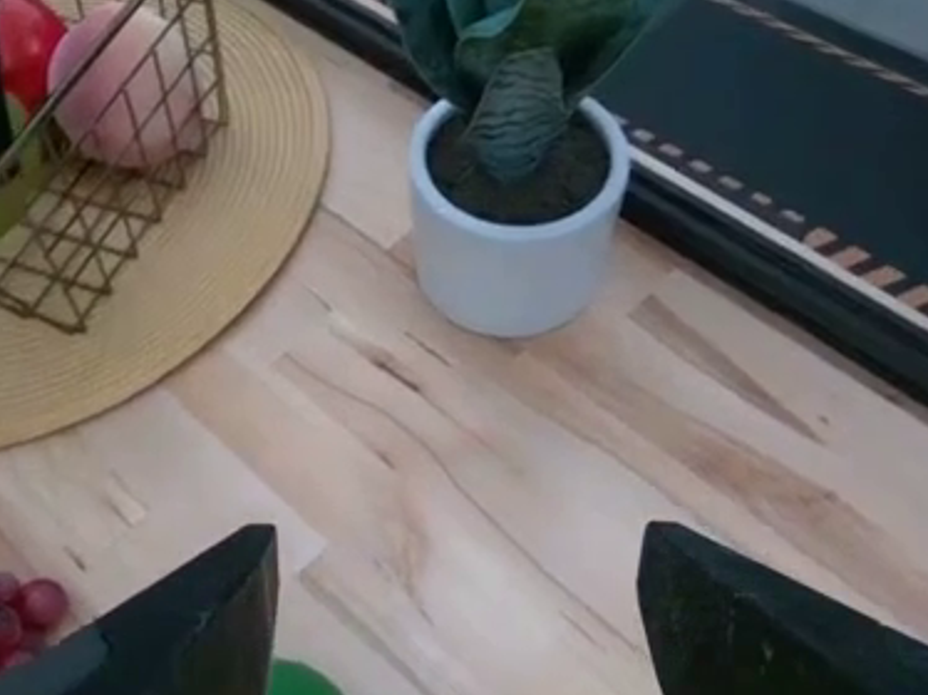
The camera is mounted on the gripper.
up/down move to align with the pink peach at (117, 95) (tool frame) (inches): 2.7 up
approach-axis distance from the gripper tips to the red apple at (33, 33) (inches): 14.5
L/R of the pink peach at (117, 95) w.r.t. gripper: left
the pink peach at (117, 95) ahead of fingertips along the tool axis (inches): 11.3
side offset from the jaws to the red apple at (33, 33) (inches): 7.7 left
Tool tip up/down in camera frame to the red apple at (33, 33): up
